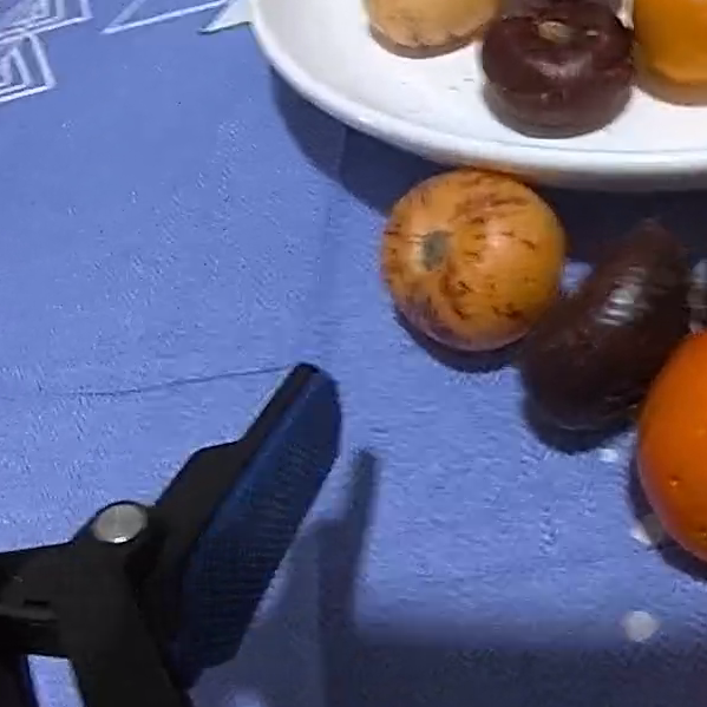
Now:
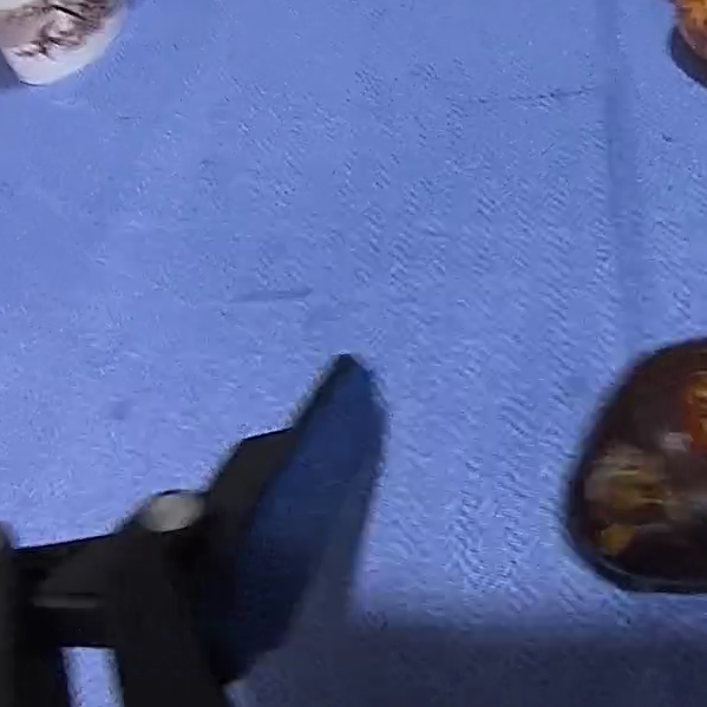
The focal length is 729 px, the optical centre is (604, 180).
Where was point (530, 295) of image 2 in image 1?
hidden
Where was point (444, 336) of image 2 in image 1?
hidden
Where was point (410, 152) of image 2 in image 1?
[134, 441]
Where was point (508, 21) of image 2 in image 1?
[235, 264]
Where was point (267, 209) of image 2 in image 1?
[24, 497]
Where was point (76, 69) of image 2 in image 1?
out of view
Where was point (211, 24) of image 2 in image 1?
out of view
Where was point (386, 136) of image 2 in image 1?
[116, 419]
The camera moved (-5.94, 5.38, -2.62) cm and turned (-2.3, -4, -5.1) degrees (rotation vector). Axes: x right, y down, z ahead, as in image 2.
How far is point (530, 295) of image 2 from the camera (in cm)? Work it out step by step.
In image 1: hidden, so can't triangulate
Depth ≈ 14.9 cm
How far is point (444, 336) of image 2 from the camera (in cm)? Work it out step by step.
In image 1: hidden, so can't triangulate
Depth ≈ 14.2 cm
